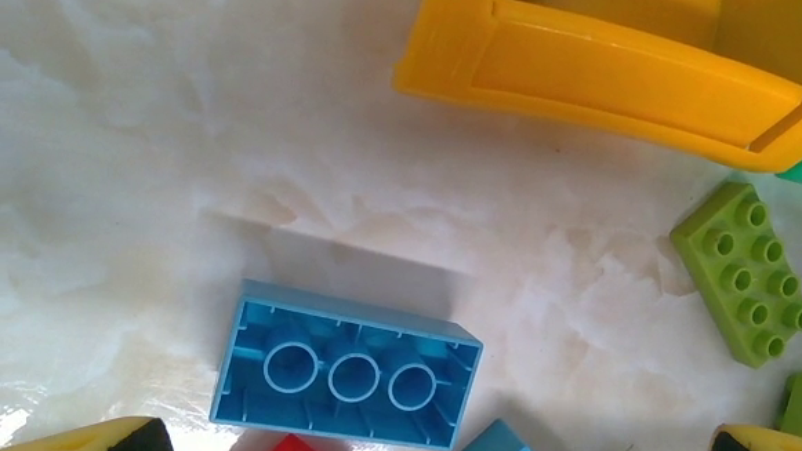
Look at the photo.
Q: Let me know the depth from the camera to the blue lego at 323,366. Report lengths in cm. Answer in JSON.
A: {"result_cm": 14.0}
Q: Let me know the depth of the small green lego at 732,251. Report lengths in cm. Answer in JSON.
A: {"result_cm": 18.1}
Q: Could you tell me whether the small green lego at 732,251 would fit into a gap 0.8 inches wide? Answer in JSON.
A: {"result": false}
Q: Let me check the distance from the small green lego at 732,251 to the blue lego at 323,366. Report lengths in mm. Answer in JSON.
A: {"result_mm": 138}
